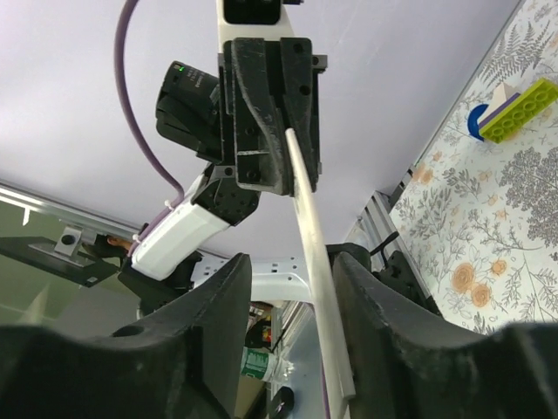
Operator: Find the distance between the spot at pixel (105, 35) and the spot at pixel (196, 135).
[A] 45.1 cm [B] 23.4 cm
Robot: A
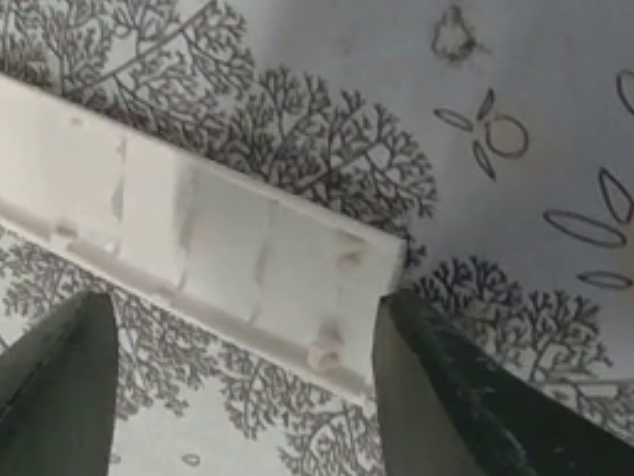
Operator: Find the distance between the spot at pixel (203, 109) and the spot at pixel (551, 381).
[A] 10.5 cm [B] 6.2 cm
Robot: B
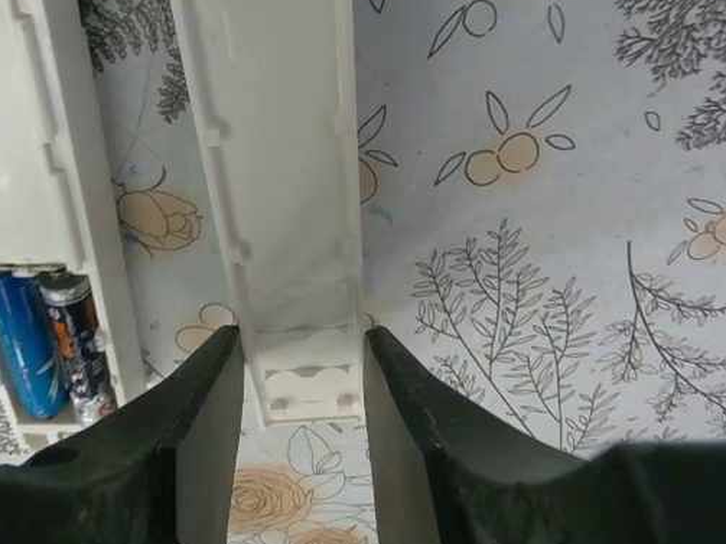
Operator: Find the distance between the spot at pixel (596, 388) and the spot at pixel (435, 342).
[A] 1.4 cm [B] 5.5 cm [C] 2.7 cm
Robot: B
